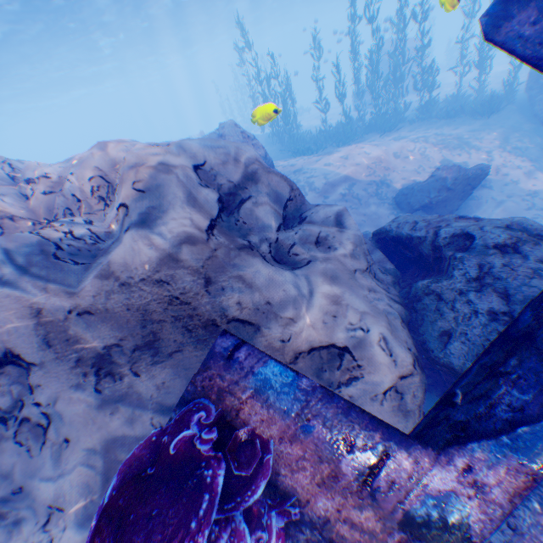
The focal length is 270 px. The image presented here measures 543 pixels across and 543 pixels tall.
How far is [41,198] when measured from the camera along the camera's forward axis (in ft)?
17.1

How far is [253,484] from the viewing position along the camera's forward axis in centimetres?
202

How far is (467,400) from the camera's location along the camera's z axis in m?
2.29

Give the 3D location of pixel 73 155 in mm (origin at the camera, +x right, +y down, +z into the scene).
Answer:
(-4039, -2361, 5535)

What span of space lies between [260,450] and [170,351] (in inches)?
82.4

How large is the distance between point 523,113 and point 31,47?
36.7 meters

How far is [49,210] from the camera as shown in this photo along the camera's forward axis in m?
5.23

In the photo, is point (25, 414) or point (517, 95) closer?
point (25, 414)

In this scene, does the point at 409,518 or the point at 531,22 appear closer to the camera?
the point at 409,518

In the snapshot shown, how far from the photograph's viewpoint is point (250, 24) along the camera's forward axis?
42000mm

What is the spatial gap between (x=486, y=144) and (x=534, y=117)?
327cm

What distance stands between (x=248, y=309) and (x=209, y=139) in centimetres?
292

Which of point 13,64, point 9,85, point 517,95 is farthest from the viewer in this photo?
point 9,85

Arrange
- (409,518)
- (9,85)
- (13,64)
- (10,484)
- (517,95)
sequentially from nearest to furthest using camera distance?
(409,518)
(10,484)
(517,95)
(13,64)
(9,85)

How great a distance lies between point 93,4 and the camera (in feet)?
65.9

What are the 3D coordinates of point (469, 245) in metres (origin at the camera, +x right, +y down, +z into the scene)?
(2.95, -0.39, 4.04)

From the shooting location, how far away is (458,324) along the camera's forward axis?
358 centimetres

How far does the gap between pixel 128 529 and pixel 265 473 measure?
3.07 feet

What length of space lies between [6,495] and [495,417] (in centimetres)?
478

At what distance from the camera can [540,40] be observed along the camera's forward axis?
3.10m

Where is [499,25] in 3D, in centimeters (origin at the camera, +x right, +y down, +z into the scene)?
(277, -300, 330)

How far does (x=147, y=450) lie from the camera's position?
2.23m

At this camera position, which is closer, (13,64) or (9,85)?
(13,64)
